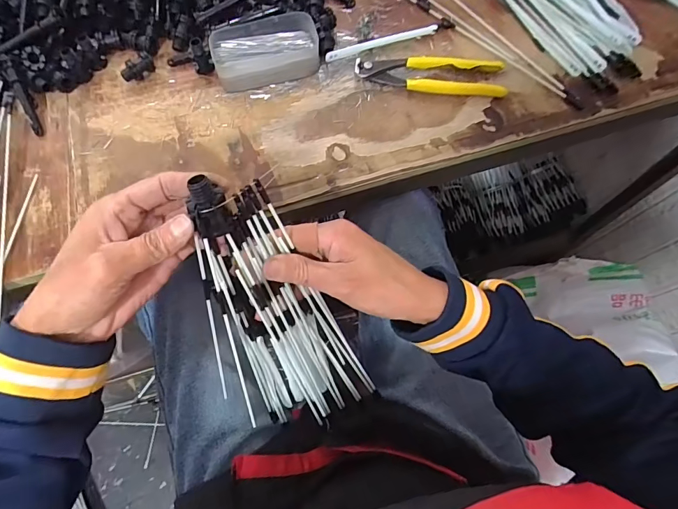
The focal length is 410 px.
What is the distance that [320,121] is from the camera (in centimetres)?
45.1

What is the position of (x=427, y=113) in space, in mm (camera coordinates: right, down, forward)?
(95, -154, 455)

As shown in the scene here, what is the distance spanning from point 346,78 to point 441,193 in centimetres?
58.4

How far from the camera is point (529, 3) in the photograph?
493mm

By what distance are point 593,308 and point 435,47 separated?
21.03 inches

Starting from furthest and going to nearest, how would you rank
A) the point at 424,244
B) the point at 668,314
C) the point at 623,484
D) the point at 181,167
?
the point at 668,314
the point at 424,244
the point at 181,167
the point at 623,484

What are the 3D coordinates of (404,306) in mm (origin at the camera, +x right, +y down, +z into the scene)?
(46, 37, 299)

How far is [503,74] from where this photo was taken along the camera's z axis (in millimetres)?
475

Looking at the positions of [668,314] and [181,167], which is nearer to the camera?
[181,167]

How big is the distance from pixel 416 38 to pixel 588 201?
0.619 metres

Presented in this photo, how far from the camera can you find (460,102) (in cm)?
45.9

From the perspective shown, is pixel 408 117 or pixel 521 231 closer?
pixel 408 117

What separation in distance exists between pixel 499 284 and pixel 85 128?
1.485ft

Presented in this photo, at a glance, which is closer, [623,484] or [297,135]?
[623,484]

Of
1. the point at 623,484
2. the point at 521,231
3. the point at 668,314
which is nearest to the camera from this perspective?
the point at 623,484

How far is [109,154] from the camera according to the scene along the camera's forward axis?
0.427 metres

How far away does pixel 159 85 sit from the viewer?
18.18 inches

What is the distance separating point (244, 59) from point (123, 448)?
3.132 feet

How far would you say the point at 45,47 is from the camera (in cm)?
43.8

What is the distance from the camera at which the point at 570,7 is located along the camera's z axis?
484 millimetres

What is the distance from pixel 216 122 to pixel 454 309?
1.055 ft

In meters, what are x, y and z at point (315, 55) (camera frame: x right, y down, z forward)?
(-0.027, -0.222, 0.456)

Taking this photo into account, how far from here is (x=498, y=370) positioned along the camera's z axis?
328 millimetres
